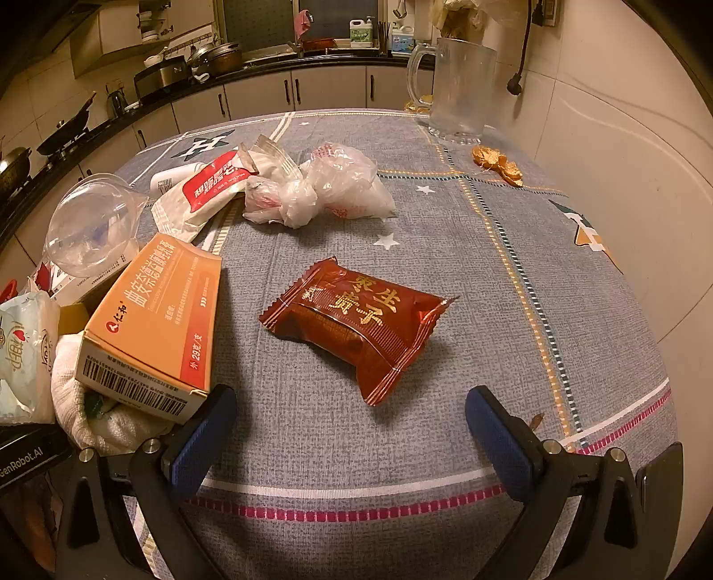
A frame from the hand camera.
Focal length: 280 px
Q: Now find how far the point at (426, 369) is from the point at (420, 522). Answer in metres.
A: It comes to 0.069 metres.
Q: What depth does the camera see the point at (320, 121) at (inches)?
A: I'd estimate 13.3 inches.
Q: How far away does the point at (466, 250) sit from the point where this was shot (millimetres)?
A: Close to 167 millimetres.
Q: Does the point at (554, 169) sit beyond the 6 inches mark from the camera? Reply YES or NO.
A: YES
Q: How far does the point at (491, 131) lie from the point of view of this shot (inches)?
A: Maybe 13.7 inches.
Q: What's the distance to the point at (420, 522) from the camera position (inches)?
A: 3.1 inches.
